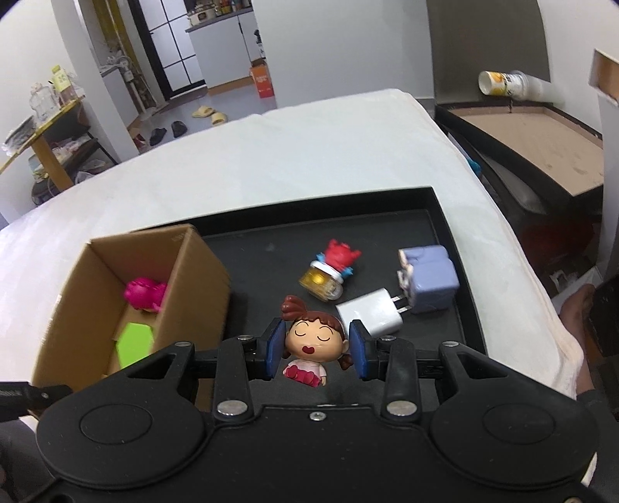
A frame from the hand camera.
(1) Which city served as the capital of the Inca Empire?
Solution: Cusco
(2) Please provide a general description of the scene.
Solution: A black robotic gripper is positioned over a table with a white covering, on which a black tray and an open cardboard box rest. Several small objects, including colourful toys and a white plug, are in the tray, while the box contains a pink item and a green one. Footwear and household furnishings are visible in the room beyond.
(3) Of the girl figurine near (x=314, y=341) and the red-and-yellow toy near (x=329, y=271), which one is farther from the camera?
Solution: red-and-yellow toy
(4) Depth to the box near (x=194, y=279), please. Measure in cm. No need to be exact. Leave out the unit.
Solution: 21
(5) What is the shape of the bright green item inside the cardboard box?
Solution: Hexagonal
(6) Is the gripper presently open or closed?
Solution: Partly open, around a figurine
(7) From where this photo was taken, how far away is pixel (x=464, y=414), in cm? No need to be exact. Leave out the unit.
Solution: 5
